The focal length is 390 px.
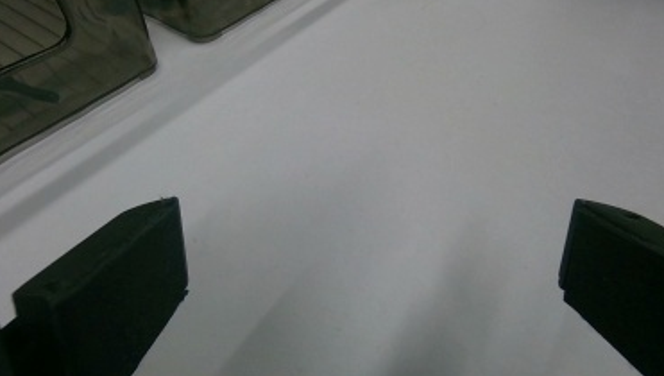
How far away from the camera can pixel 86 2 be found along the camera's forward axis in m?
0.151

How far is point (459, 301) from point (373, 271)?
0.030m

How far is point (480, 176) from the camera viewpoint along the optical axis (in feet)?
0.538

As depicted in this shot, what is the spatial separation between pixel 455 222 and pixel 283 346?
0.078m

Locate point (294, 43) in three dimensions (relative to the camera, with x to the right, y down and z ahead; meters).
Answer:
(-0.020, -0.079, 0.213)

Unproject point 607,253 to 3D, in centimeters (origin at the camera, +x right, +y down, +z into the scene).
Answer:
(5.2, 1.2, 7.3)

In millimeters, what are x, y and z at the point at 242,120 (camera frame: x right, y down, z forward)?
(-40, -30, 175)

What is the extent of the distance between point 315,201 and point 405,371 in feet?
0.220

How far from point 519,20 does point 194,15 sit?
0.197 m

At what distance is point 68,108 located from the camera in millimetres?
167

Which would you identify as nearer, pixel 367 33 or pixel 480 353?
pixel 480 353

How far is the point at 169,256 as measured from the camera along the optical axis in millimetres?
78

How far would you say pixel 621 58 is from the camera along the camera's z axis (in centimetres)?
22.5

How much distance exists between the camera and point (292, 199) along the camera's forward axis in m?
0.151

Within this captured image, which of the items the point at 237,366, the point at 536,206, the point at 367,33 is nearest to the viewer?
the point at 237,366

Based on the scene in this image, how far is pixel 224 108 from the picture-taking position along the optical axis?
180 mm

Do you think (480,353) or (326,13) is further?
(326,13)

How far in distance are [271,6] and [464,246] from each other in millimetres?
181

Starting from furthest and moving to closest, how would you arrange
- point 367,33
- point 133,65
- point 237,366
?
point 367,33, point 133,65, point 237,366

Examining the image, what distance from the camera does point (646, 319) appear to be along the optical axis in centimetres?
6.6

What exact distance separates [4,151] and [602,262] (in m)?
0.202

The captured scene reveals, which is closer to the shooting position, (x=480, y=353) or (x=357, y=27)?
(x=480, y=353)

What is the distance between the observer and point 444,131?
0.588ft
